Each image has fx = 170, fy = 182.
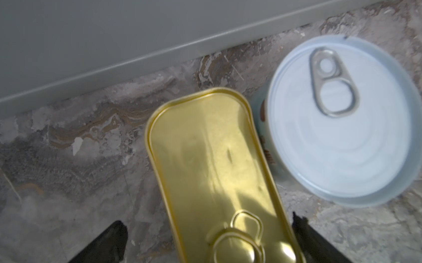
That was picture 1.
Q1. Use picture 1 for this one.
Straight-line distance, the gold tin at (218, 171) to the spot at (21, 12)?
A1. Around 0.105 m.

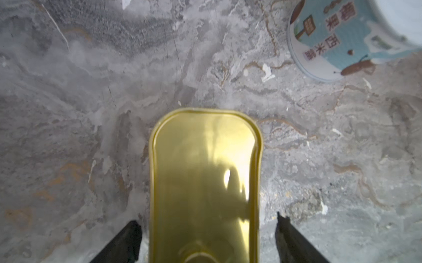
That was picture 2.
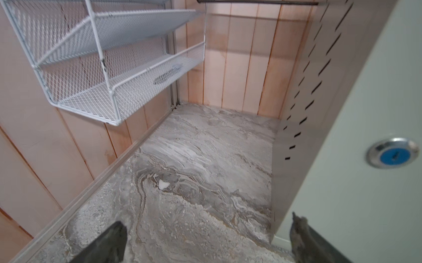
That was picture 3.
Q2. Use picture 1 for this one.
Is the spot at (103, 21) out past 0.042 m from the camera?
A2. Yes.

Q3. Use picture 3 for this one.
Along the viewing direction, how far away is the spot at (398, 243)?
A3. Around 0.168 m.

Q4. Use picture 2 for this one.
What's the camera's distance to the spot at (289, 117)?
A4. Around 0.146 m.

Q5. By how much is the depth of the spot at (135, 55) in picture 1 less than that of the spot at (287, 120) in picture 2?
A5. 0.030 m.

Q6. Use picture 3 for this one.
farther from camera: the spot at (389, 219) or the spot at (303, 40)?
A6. The spot at (303, 40).

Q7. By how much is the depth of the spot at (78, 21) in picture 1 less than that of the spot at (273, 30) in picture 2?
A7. 0.066 m.

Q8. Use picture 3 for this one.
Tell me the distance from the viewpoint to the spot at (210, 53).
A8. Around 0.498 m.

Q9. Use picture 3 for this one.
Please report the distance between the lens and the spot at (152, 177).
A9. Around 0.315 m.

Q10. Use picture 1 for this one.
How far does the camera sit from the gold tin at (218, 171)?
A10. Around 0.084 m.

